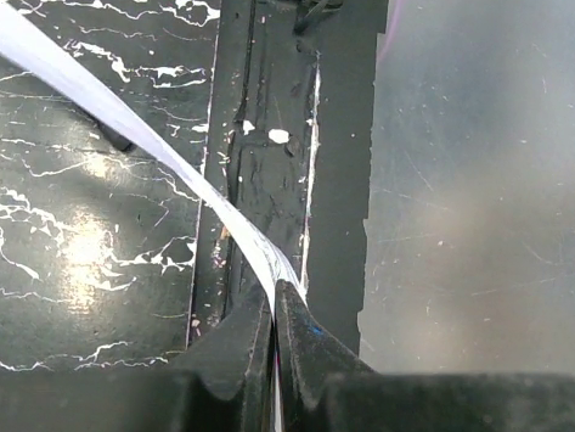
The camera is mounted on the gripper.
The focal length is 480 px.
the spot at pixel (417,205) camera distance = 0.439 m
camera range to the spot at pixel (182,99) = 0.406 m
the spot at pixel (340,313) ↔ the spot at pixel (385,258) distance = 0.064 m
